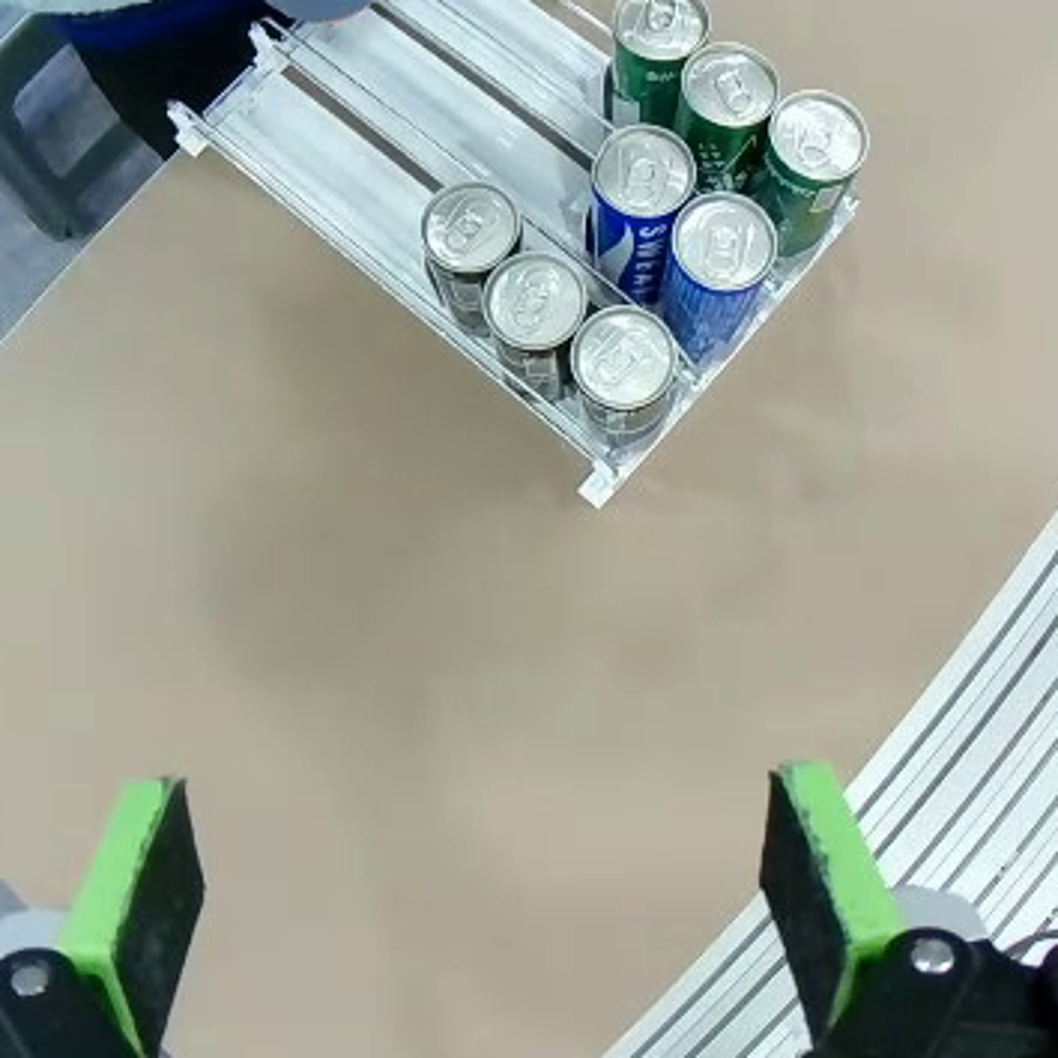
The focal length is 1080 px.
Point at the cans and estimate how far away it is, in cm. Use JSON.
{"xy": [641, 225], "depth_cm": 52.3}
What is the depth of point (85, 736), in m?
0.631
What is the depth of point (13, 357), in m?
0.683
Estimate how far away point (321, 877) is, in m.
0.604
